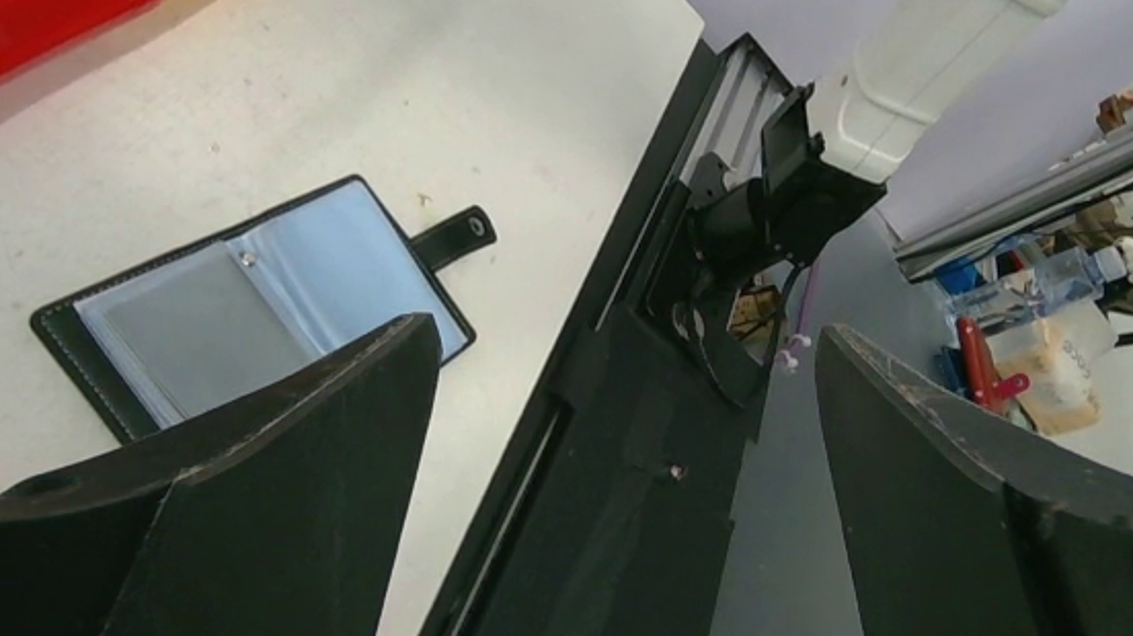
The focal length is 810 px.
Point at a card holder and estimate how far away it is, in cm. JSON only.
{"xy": [224, 316], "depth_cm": 32.1}
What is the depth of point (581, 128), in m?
0.560
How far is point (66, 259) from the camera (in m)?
0.295
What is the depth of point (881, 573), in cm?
10.7
